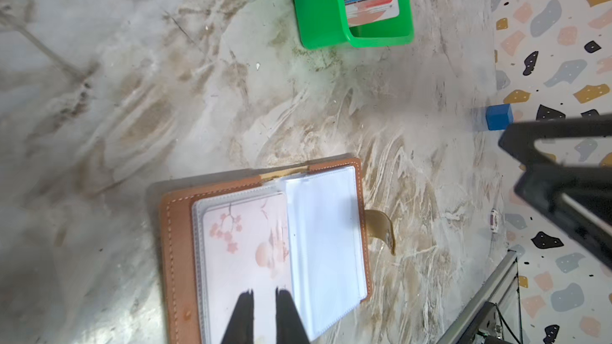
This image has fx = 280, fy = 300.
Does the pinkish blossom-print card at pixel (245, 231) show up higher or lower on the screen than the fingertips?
higher
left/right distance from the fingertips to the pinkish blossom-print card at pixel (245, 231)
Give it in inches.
0.3 inches to the left
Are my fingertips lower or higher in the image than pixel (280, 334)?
higher
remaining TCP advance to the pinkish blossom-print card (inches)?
2.2 inches
